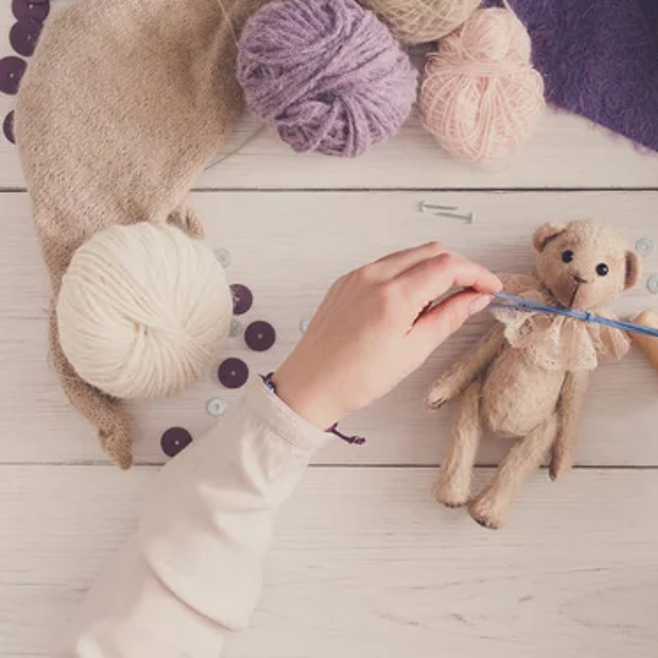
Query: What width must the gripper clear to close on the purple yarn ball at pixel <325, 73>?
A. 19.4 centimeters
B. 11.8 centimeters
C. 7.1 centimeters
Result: B
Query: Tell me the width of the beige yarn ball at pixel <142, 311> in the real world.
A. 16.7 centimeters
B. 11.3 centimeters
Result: B
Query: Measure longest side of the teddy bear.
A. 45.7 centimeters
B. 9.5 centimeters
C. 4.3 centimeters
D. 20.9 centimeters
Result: D
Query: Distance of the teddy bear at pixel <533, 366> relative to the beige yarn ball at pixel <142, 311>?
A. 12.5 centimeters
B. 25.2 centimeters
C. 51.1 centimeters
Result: B
